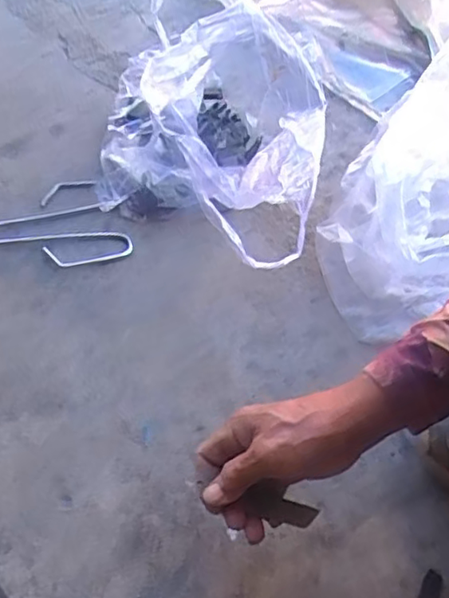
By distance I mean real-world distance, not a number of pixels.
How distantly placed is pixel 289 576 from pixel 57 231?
0.403 meters

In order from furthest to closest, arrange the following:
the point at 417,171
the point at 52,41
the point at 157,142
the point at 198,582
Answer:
the point at 52,41 > the point at 157,142 > the point at 417,171 > the point at 198,582

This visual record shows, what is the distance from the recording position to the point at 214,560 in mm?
507

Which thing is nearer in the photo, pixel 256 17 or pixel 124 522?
pixel 124 522

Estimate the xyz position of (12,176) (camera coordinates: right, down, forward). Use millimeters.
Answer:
(-228, -132, 662)

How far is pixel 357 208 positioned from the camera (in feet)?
1.972

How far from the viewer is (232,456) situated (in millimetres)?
434

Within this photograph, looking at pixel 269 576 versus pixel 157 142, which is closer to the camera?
pixel 269 576

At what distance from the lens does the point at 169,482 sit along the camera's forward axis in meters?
0.532

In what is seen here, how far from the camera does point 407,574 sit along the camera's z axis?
506 millimetres

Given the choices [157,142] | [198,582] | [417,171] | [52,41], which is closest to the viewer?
[198,582]

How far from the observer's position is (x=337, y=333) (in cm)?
61.1

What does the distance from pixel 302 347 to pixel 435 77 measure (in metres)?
0.281

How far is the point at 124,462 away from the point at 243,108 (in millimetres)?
411

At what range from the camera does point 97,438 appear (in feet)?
1.799

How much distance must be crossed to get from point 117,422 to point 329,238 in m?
0.273

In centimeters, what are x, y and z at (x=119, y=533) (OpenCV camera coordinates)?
(-8.9, 19.8, 51.4)

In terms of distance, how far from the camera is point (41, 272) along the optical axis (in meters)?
0.619

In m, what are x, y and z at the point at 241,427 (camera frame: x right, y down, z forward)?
(0.012, 0.090, 0.425)

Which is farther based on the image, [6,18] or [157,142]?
[6,18]

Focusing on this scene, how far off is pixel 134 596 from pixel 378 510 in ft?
0.714

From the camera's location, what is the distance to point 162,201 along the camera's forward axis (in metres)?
0.629

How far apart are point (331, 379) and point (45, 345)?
276 mm
